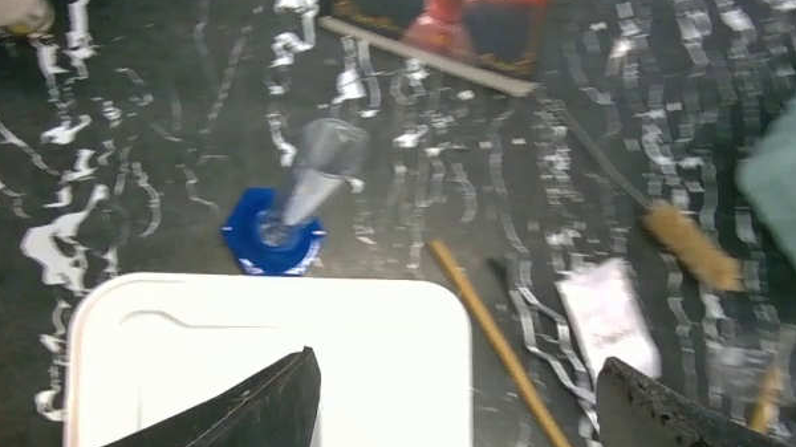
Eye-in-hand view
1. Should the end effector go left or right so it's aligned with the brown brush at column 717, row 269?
Right
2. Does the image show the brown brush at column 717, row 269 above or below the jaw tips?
Above
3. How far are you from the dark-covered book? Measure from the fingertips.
About 30.7 centimetres
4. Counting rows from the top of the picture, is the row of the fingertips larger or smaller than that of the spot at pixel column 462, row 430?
Smaller
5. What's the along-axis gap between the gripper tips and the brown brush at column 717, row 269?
About 21.9 centimetres
